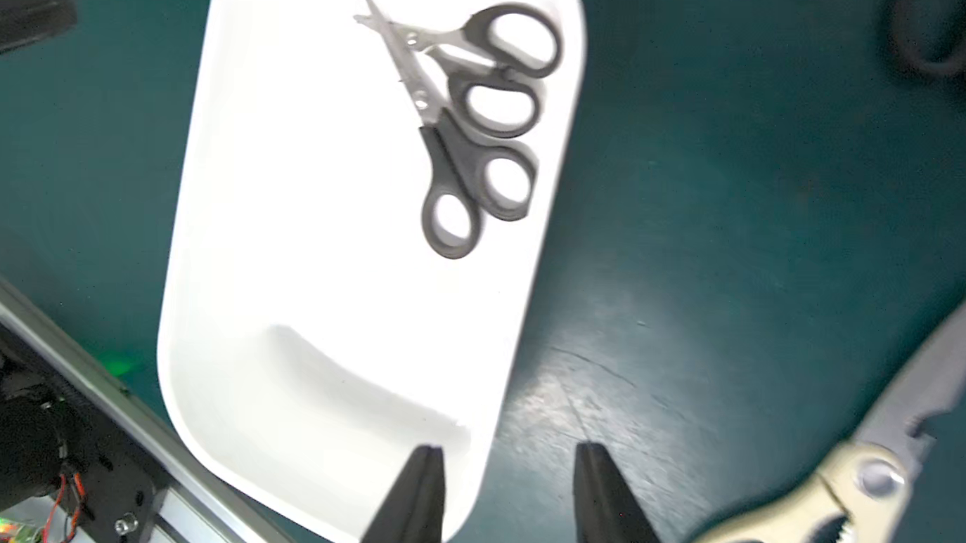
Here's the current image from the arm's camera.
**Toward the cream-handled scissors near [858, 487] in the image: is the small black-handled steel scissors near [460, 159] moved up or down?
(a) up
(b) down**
(b)

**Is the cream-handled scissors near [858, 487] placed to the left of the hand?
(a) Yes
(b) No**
(b)

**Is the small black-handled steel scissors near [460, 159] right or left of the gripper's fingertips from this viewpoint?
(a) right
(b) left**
(b)

